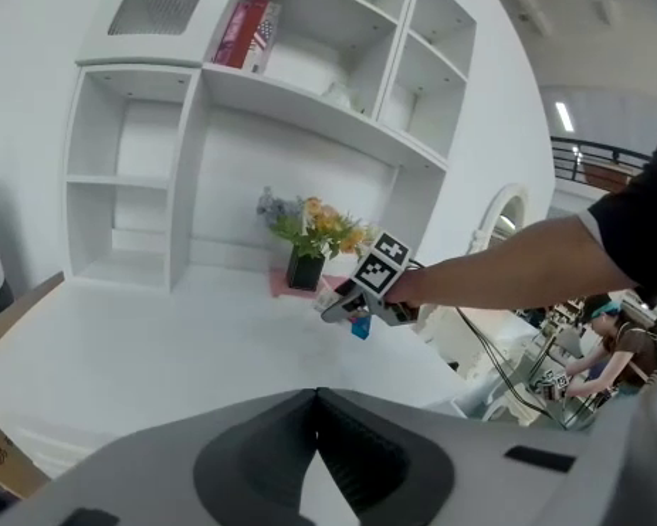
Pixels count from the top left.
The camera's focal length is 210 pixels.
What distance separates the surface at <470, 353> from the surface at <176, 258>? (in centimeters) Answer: 126.2 cm
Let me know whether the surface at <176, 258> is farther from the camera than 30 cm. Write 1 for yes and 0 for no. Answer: 1
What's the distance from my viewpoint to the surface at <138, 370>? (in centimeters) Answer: 22.8 cm
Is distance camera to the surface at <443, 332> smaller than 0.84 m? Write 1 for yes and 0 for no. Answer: 0
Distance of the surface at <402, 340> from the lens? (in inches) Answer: 22.6 in
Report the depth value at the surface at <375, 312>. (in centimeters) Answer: 37.0 cm
